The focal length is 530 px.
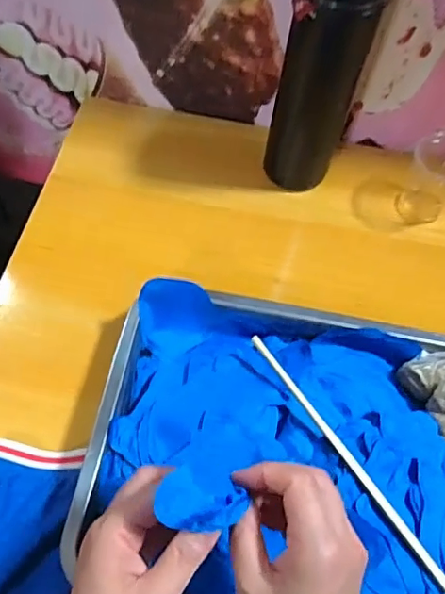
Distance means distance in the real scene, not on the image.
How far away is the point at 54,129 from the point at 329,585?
68.9 centimetres

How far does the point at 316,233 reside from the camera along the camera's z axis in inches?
23.76

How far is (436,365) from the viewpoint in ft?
1.53

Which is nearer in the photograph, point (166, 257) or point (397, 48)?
point (166, 257)

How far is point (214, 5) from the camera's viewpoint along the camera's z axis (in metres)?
0.61

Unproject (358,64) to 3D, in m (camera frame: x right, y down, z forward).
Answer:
(0.120, -0.205, 0.543)

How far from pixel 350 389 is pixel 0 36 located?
575 millimetres

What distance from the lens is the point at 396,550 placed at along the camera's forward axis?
380 mm

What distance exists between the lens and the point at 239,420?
1.321 feet

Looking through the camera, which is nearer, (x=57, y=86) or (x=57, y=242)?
(x=57, y=242)

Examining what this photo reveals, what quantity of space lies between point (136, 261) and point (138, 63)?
264mm

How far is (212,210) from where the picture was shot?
23.82 inches

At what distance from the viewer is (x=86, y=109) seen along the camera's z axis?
2.264ft

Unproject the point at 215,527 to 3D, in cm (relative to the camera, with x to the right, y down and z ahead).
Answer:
(-0.3, 12.4, 27.2)

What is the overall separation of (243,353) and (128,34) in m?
0.41

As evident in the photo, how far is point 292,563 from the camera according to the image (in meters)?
0.26

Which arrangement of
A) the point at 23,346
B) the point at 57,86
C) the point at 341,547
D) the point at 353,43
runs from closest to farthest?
the point at 341,547, the point at 23,346, the point at 353,43, the point at 57,86

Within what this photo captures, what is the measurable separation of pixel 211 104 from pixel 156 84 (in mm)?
71

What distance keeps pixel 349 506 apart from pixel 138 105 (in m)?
0.54

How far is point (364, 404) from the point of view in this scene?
1.449ft

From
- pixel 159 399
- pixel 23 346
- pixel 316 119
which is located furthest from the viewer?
pixel 316 119

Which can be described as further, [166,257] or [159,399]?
[166,257]

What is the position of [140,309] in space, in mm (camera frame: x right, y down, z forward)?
(-72, 13, 459)
